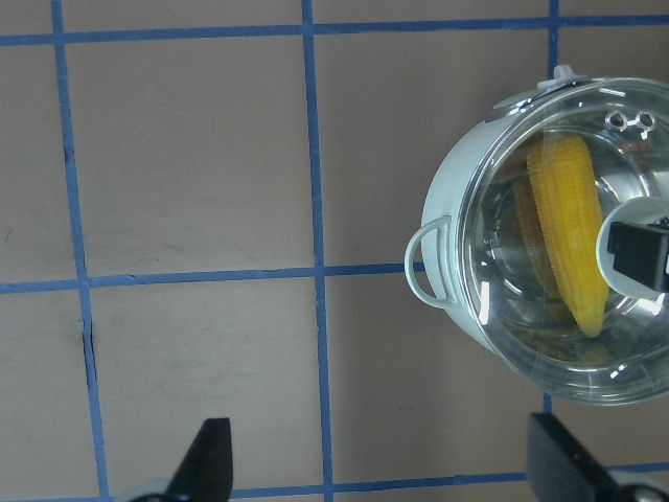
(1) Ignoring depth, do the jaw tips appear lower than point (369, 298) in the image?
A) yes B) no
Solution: A
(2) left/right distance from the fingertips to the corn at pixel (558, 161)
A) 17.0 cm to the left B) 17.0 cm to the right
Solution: B
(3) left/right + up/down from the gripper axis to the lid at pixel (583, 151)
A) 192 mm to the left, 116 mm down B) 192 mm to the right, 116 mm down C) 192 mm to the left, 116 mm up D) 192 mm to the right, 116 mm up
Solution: D
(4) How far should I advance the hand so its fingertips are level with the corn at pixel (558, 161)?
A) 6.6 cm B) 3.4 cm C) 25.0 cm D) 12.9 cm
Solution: C
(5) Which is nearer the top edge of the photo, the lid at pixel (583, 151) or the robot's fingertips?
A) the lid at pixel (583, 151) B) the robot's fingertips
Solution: A
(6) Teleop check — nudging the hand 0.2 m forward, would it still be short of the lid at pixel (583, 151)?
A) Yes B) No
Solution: A
